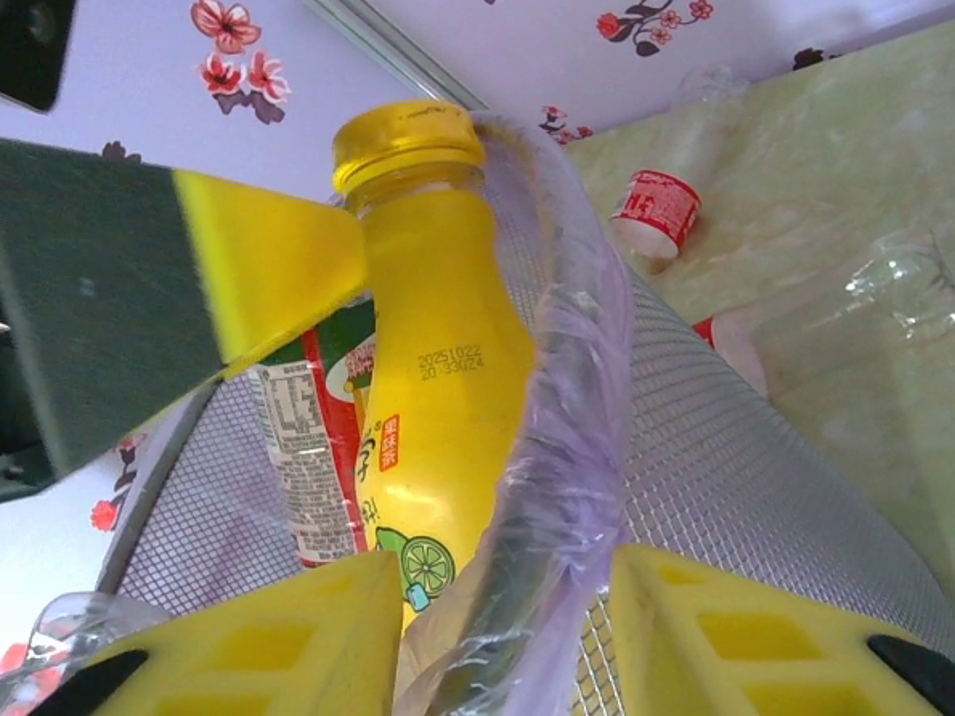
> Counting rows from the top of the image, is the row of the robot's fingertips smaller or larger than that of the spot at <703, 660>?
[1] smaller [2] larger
1
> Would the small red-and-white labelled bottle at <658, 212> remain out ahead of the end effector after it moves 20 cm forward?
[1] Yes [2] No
1
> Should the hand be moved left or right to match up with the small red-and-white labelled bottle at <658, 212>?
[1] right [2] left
1
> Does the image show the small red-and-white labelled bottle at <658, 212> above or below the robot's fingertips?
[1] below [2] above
2
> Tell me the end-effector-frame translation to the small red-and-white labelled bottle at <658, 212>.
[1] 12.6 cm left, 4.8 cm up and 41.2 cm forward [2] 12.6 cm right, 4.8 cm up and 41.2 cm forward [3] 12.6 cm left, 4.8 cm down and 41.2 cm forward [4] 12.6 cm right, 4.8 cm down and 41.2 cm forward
4
